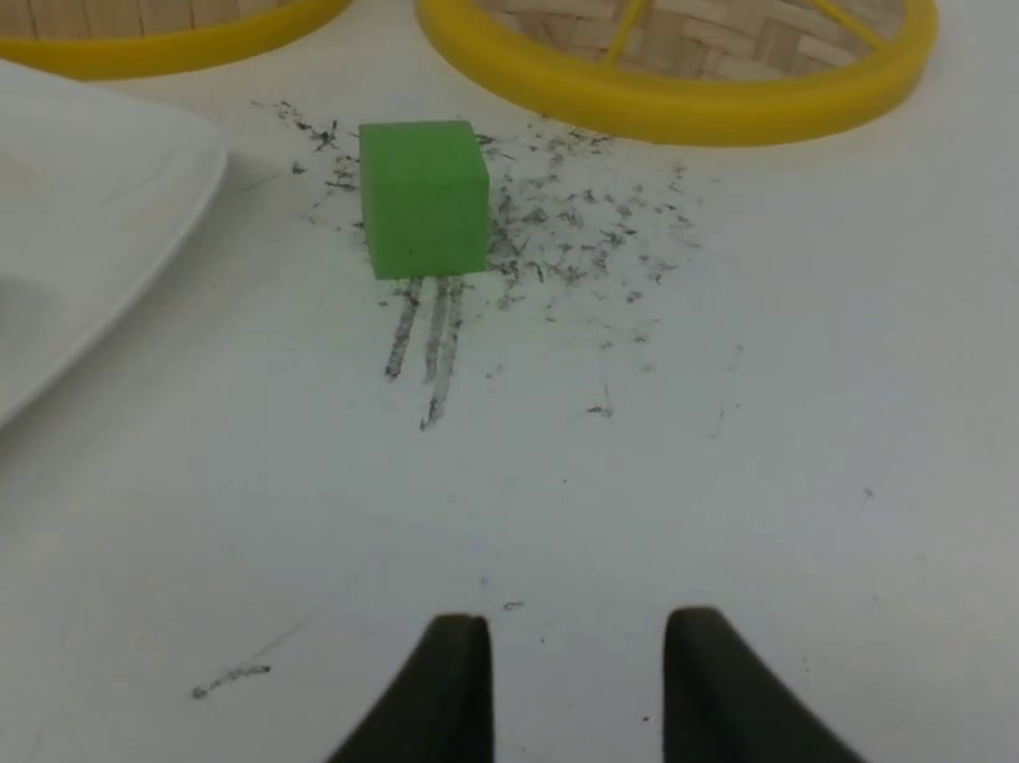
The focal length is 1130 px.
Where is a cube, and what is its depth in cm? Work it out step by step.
Position in the image: (426, 179)
Edges: (422, 121), (429, 276)
Span in the image = √((429 − 422)² + (276 − 121)²) = 155 px
Physical span ≈ 4.7 cm
Depth = focal length × physical span ÷ span in the image = 1130 × 4.7 ÷ 155 = 34.3 cm
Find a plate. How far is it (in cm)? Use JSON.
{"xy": [55, 176], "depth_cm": 36.0}
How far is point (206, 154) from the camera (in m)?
0.344
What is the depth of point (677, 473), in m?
0.293
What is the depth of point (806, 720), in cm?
9.2
